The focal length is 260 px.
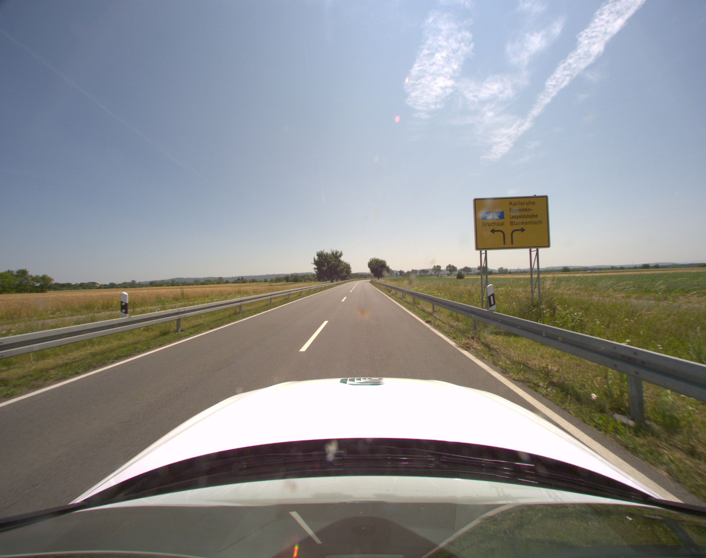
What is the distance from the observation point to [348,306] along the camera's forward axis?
14.2 meters

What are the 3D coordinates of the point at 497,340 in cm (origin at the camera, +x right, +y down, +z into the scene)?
(319, 143, 605)

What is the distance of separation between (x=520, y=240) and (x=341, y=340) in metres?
6.97

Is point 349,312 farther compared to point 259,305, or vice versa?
point 259,305

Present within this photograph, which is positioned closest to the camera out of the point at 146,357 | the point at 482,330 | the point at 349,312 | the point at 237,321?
the point at 146,357

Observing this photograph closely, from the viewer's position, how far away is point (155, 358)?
212 inches

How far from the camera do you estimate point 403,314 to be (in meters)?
10.7

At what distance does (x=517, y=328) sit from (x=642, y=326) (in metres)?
2.55

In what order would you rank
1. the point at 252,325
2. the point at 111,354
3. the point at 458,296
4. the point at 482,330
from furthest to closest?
1. the point at 458,296
2. the point at 252,325
3. the point at 482,330
4. the point at 111,354

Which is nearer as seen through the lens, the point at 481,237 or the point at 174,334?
the point at 174,334

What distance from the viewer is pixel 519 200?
351 inches

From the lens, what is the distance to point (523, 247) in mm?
8870

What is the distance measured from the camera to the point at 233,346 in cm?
615

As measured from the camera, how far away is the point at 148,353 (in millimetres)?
5704

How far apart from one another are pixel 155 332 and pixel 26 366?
2.88 meters

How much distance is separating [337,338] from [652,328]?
6384 mm

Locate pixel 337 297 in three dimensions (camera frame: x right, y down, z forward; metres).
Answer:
(-1.56, 1.55, 20.49)

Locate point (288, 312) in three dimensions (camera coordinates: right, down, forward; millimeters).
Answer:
(-3256, 1593, 12342)

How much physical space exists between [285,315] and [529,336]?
9059 mm

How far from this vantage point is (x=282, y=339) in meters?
6.74

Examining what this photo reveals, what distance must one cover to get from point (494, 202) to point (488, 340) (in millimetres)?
5195

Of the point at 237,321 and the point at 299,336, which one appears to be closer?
the point at 299,336

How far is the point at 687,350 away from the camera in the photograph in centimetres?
392
